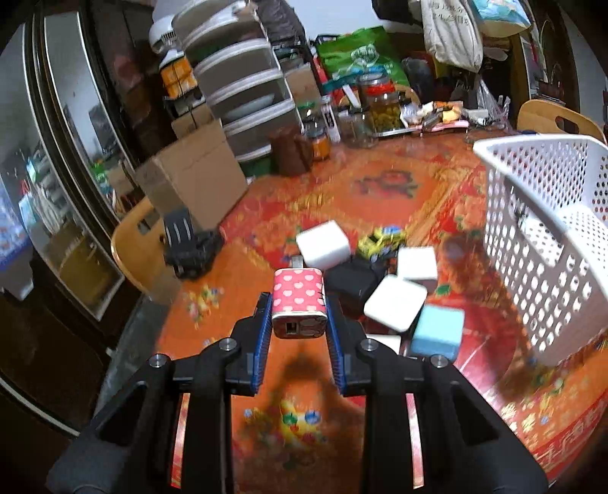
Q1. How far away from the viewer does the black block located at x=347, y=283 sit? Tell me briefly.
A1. The black block located at x=347, y=283 has a depth from the camera of 22.2 centimetres.

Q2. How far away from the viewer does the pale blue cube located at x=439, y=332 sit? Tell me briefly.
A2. The pale blue cube located at x=439, y=332 has a depth from the camera of 15.0 centimetres.

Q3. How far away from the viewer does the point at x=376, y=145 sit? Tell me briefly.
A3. The point at x=376, y=145 has a depth from the camera of 56.3 centimetres.

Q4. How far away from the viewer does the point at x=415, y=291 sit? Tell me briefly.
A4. The point at x=415, y=291 has a depth from the camera of 18.5 centimetres.

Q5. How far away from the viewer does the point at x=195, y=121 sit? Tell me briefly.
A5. The point at x=195, y=121 has a depth from the camera of 97.5 centimetres.

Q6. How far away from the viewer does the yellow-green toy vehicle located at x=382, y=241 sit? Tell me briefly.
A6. The yellow-green toy vehicle located at x=382, y=241 has a depth from the camera of 25.6 centimetres.

